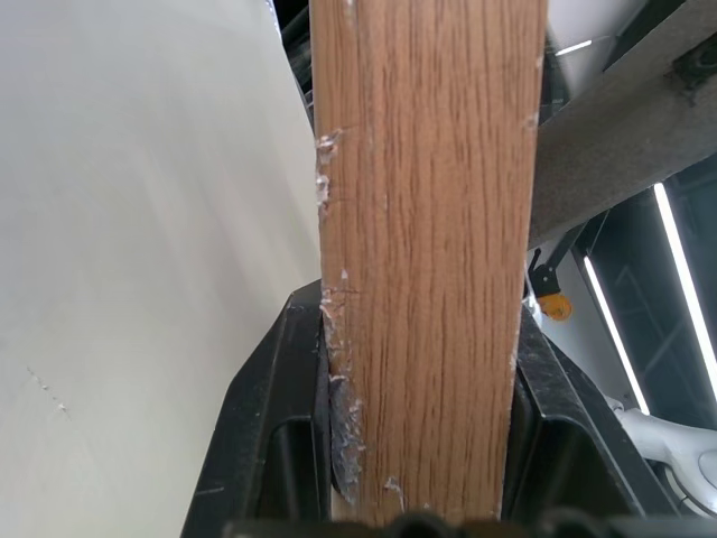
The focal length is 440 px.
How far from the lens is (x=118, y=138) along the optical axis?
216mm

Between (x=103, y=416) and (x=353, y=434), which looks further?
(x=103, y=416)

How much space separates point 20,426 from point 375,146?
153 mm

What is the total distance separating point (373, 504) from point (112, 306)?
0.163m

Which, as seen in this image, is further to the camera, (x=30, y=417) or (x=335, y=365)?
(x=30, y=417)

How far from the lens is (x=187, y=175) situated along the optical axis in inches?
10.49

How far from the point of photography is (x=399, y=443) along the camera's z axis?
2.47 inches

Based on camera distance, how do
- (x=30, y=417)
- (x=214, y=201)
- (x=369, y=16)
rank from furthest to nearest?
1. (x=214, y=201)
2. (x=30, y=417)
3. (x=369, y=16)

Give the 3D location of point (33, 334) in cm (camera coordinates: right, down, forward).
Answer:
(-11.3, 2.2, 15.1)

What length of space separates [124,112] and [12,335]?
132 millimetres

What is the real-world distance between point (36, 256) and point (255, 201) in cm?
20.6

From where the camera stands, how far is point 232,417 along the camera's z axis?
2.26 inches

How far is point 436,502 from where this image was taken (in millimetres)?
65

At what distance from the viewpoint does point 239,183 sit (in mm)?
333

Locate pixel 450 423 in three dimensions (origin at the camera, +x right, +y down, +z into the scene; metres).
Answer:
(0.013, 0.021, 0.061)

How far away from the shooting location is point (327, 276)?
6.1 centimetres

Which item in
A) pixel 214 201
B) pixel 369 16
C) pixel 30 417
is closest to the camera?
pixel 369 16

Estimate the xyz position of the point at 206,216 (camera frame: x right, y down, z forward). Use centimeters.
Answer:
(-9.4, -3.4, 27.5)

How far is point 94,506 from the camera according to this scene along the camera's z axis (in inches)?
6.09

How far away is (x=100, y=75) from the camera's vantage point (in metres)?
0.215

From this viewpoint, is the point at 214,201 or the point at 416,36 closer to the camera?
the point at 416,36

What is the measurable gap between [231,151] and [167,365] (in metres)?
0.187

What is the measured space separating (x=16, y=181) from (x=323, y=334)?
15.4 centimetres
